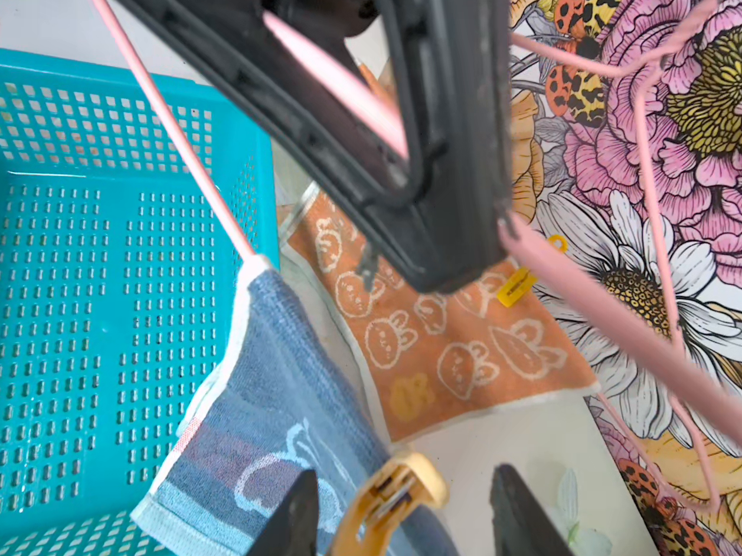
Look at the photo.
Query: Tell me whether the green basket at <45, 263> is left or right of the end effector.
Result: Should be left.
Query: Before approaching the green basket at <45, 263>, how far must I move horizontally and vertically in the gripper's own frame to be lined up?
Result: Move 317 mm to the left and 71 mm down.
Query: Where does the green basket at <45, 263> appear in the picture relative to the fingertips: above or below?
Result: In the picture, the green basket at <45, 263> is above the fingertips.
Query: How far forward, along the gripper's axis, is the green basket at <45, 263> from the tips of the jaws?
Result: Around 241 mm to go.
